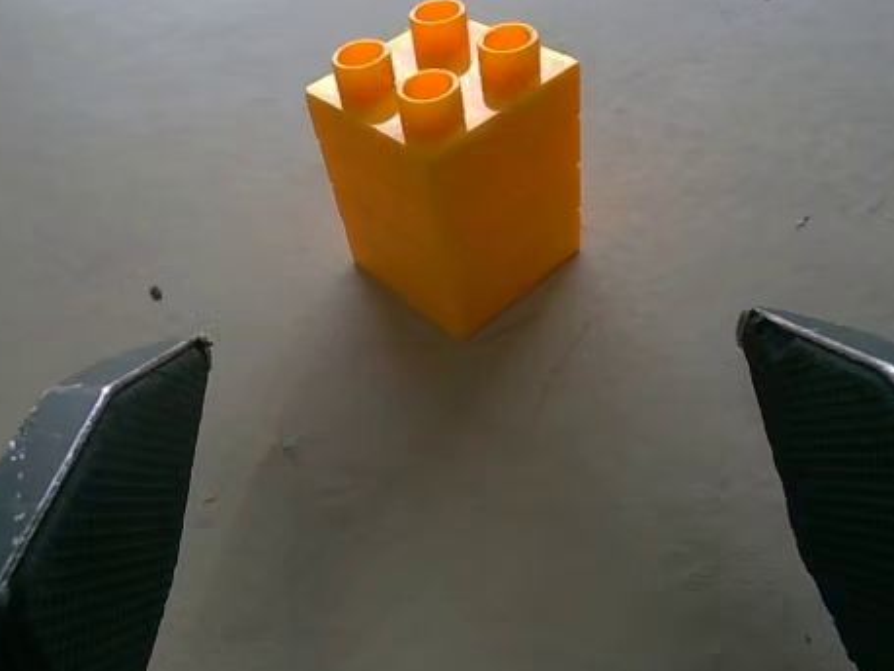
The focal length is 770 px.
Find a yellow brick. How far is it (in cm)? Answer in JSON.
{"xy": [461, 211], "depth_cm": 12.8}
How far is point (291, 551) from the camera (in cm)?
11.8
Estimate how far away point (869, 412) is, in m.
0.074
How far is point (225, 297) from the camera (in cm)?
16.0
